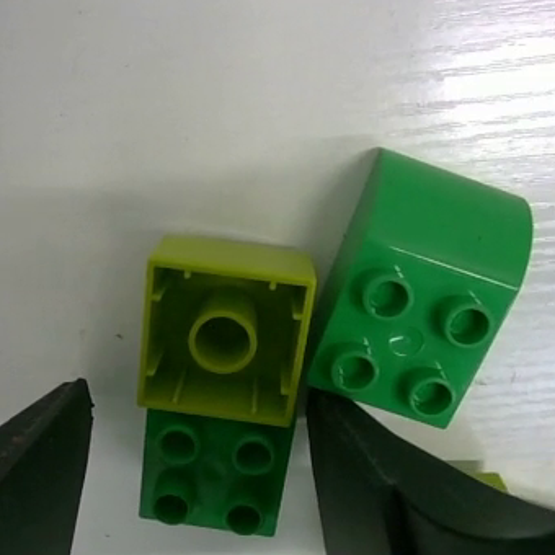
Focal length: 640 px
[request] The arm sets a ruler down so it separates the bright green curved brick @ (x=425, y=293) from the dark green brick @ (x=206, y=472). Which side of the ruler is the dark green brick @ (x=206, y=472) on in the image, left or right? Format: JSON
[reply] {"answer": "left"}
[request] Is the x-value of the bright green curved brick @ (x=425, y=293) larger than that of the dark green brick @ (x=206, y=472) in the image? Format: JSON
[reply] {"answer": "yes"}
